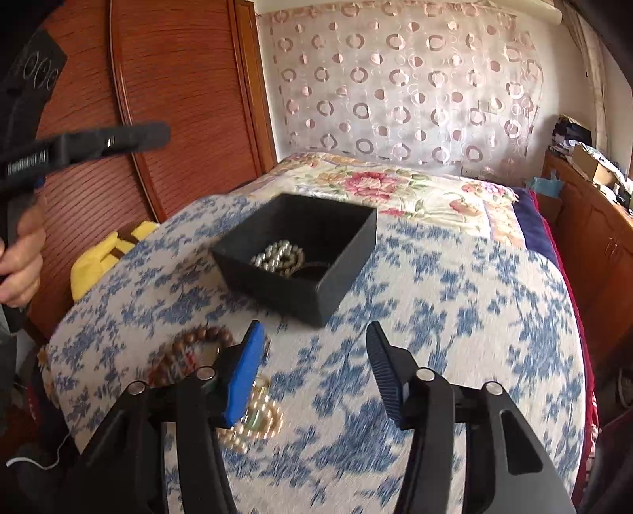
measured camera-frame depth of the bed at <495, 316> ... 0.19 m
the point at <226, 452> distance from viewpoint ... 0.13 m
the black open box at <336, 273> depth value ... 0.20 m
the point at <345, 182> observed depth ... 1.14 m
